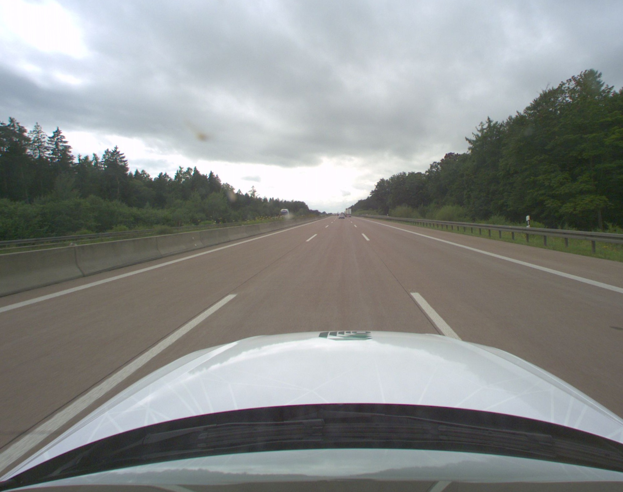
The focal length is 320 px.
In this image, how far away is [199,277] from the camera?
8.42 m

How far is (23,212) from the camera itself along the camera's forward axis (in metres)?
48.9

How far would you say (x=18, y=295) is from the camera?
7.10 metres

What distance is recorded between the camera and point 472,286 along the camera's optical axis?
638cm

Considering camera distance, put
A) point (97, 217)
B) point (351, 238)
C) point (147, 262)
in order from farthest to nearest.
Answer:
point (97, 217) → point (351, 238) → point (147, 262)

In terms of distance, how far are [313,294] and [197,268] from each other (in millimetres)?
4846

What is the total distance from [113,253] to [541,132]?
50.6m

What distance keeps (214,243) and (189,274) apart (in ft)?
27.6

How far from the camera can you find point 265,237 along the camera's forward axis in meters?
21.3

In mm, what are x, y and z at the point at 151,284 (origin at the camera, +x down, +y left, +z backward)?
(805, 3478, -7499)

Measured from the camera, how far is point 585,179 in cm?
3537

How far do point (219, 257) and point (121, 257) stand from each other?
118 inches

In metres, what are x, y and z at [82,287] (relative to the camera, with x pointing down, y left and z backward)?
(0.84, 4.96, -7.58)

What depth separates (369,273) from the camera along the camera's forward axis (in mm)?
8069

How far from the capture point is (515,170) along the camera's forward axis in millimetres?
41555

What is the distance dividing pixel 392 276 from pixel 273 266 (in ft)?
12.1

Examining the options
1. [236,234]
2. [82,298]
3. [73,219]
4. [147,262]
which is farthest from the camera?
[73,219]

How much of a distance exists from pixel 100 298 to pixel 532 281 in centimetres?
863

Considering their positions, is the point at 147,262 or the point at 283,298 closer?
the point at 283,298

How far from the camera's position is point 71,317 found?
538 centimetres

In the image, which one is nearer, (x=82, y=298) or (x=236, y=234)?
(x=82, y=298)

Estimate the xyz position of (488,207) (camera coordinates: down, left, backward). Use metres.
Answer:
(-7.12, -33.65, -56.58)

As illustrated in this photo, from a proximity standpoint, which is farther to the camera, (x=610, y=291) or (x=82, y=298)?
(x=82, y=298)
